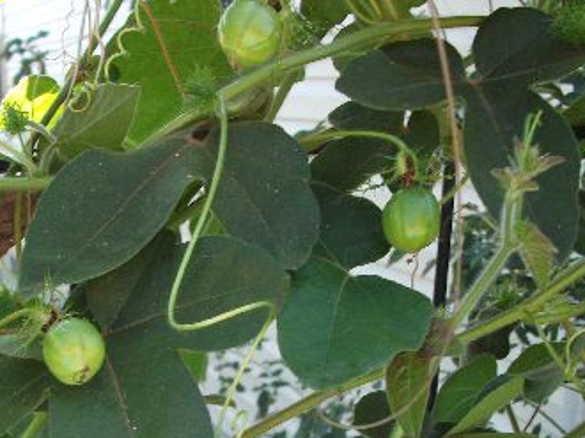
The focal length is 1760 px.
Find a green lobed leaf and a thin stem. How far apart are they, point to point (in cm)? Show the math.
Green lobed leaf: at (156, 398), depth ≈ 56.5 cm
Thin stem: at (314, 55), depth ≈ 61.3 cm
Difference in the image plane ≈ 13.1 cm
Depth difference = 61.3 - 56.5 = 4.8 cm
Straight-line distance = √(difference in the image plane² + depth difference²) = √(13.1² + 4.8²) = 14.0 cm
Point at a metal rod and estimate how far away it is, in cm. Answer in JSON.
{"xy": [438, 300], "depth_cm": 72.2}
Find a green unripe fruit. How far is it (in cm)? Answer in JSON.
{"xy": [73, 351], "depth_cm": 56.4}
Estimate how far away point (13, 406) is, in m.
0.585
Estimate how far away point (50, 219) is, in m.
0.568
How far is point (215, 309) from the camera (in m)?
0.572
